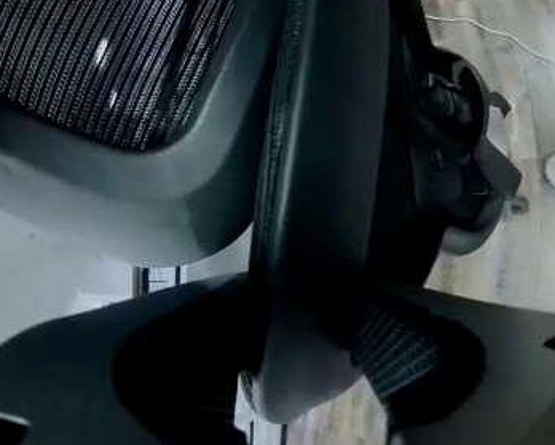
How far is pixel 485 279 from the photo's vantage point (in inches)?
29.46

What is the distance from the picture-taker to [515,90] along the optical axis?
1.816 ft

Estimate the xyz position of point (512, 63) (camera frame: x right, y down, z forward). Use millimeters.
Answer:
(915, -554, 532)

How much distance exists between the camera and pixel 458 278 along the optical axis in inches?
33.28

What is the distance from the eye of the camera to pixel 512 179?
0.377 metres

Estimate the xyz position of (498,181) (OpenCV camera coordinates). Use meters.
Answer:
(0.451, -0.058, 0.375)

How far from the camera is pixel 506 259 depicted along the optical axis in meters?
0.680

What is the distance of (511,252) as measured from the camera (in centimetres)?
66.4

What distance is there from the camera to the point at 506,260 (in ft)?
2.226

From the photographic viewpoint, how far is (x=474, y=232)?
0.410m

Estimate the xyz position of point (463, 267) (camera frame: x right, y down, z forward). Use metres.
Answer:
(0.728, 0.219, 0.828)

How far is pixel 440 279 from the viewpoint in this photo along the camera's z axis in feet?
2.982
